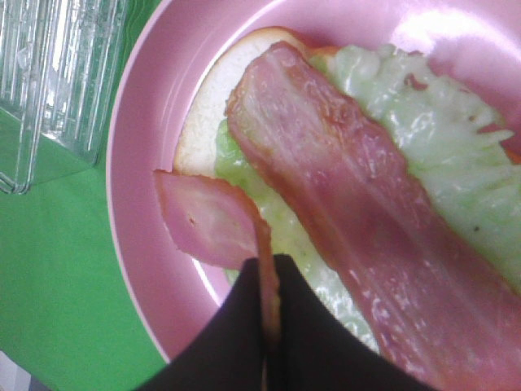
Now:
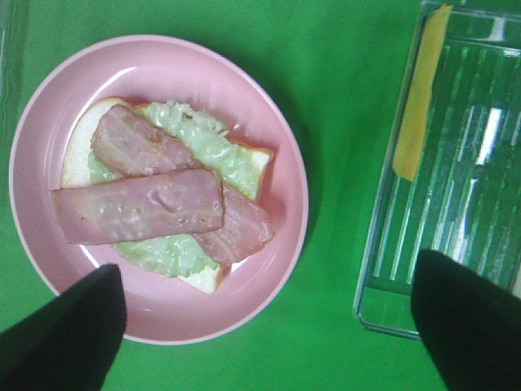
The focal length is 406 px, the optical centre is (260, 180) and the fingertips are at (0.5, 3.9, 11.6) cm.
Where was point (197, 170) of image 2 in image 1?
[403, 207]
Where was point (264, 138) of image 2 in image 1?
out of view
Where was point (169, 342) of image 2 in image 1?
out of view
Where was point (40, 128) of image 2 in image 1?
[161, 67]
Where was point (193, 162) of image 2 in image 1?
[404, 182]
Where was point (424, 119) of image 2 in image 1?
out of view
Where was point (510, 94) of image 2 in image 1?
out of view
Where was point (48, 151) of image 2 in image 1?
[167, 105]
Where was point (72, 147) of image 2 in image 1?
[198, 107]
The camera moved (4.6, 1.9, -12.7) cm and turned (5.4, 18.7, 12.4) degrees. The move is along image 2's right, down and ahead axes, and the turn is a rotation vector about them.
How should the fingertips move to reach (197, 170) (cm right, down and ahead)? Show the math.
In image 1: (403, 207)
Lens distortion: small
Without the rotation = (403, 207) rotated by (-5.4, -18.7, -12.4) degrees = (273, 227)
Disparity in x = 273 - 197 = 76 px
Pixels from centre = 273 - 260 = 13 px
Depth = (focal length * move right - pixels from centre * move ahead) / disparity = (406 * 4.6 - 13 * (-12.7)) / 76 = (1867.6 - (-165.1)) / 76 = 2032.7 / 76 = 26.7 cm
Right of the camera = (x - centre x) * depth / focal length = (197 - 260) * 26.7 / 406 = -4.1 cm
Down from the camera = (y - centre y) * depth / focal length = (170 - 180) * 26.7 / 406 = -0.7 cm
From the fingertips = (right, down, depth) - fingertips = (-4.1, -0.7, 26.7) - (0.5, 3.9, 11.6) = (-4.6, -4.6, 15.1) cm
Between the fingers? no
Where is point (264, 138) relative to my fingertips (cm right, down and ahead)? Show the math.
In image 1: out of view, so can't triangulate
Depth: about 27.7 cm
Right of the camera = (x - centre x) * depth / focal length = (264 - 260) * 27.7 / 406 = 0.3 cm
Down from the camera = (y - centre y) * depth / focal length = (138 - 180) * 27.7 / 406 = -2.9 cm
From the fingertips = (right, down, depth) - fingertips = (0.3, -2.9, 27.7) - (0.5, 3.9, 11.6) = (-0.2, -6.8, 16.1) cm
Between the fingers? no
